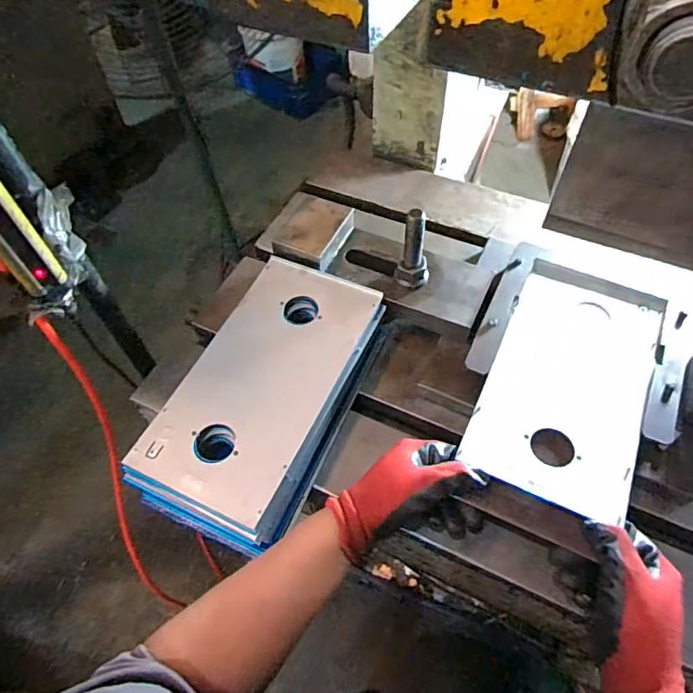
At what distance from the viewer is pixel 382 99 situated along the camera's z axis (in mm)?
746

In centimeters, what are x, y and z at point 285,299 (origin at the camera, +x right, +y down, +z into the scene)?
(-6.9, -5.3, 57.4)

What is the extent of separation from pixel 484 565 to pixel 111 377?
1.701ft

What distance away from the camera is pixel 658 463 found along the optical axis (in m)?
0.497

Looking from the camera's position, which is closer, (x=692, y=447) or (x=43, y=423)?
(x=692, y=447)

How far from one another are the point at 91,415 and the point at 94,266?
24.3 cm

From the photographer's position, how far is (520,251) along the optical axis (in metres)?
0.614

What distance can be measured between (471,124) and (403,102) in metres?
0.842

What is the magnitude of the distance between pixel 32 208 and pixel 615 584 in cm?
57.6

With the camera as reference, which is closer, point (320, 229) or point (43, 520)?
point (320, 229)

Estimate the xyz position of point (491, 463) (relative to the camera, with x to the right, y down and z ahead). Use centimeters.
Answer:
(13.0, 10.5, 45.8)

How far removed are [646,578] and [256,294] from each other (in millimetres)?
447

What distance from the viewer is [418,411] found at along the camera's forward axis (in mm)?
564

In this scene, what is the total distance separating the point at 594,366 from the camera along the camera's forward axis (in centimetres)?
52.3

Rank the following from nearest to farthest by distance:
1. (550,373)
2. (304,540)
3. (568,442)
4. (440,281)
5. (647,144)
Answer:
(647,144) < (304,540) < (568,442) < (550,373) < (440,281)

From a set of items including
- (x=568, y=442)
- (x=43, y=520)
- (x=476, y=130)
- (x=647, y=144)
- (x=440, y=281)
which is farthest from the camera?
(x=476, y=130)

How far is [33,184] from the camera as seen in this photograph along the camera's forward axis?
0.467m

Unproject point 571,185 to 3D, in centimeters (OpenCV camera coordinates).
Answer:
(18.4, -13.1, 41.6)

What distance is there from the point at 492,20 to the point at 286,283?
0.428m

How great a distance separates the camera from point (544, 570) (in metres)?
0.468

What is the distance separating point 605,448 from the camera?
18.37 inches

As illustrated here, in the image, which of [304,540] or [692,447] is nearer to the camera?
[304,540]

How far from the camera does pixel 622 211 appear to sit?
0.413 m
